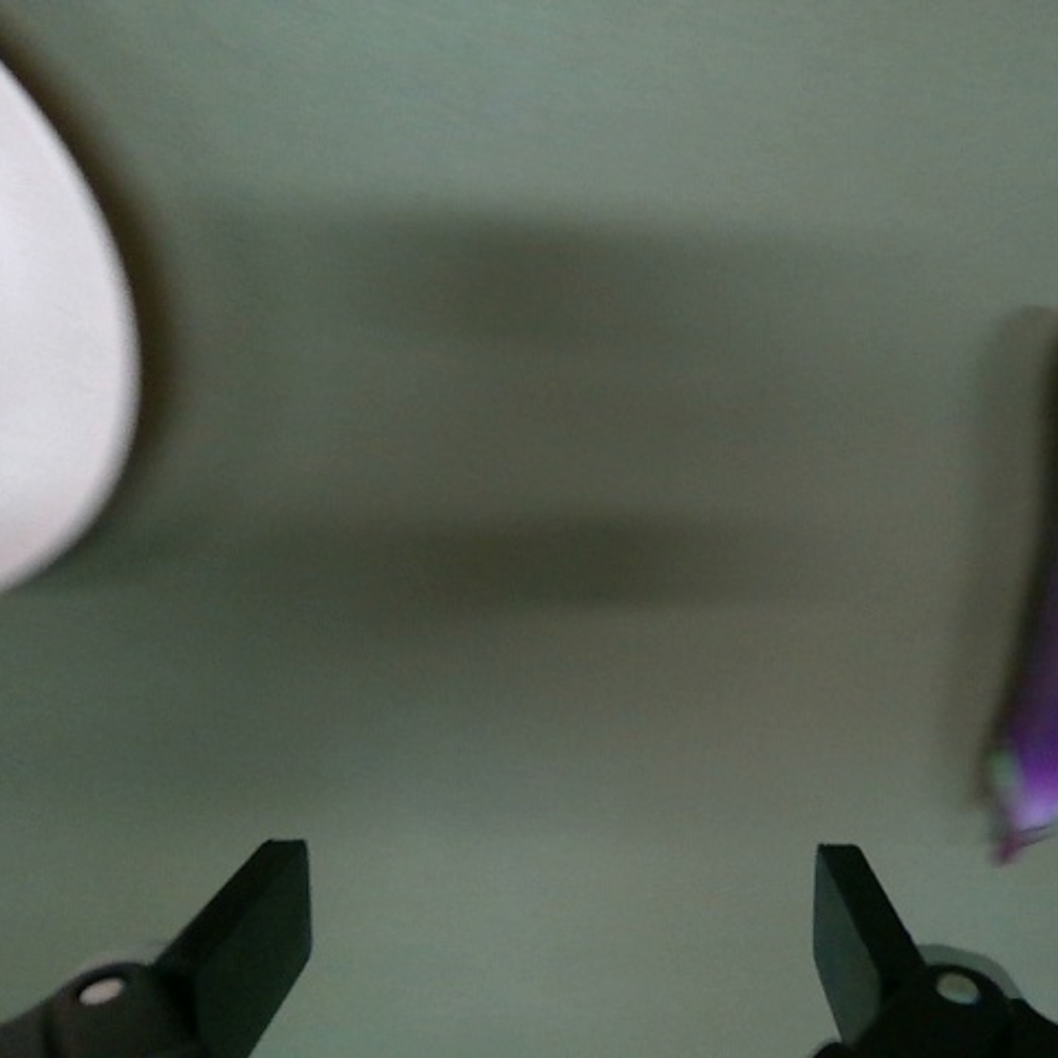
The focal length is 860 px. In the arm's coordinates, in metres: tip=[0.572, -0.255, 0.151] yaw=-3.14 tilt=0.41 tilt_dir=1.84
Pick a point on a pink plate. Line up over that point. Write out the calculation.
Pink plate: at (23, 336)
Spot straight below the gripper: (536, 511)
Error right in the picture ≈ -0.148 m
Error up in the picture ≈ 0.071 m
Picture right, in the arm's axes = (cos(yaw), sin(yaw)) = (cos(-3.14), sin(-3.14)) = (-1.000, -0.002)
Picture up, in the arm's axes = (-sin(yaw), cos(yaw)) = (0.002, -1.000)
Move = error right · picture right + error up · picture up = -0.148 · (-1.000, -0.002) + 0.071 · (0.002, -1.000) = (0.148, -0.071) m
New position = tip + move = (0.572, -0.255) + (0.148, -0.071) = (0.720, -0.326) m
Length of the move = √(0.148² + (-0.071)²) = 0.164 m
Lined up before moving (within 0.02 m)? 0.164 ≥ 0.02, so no
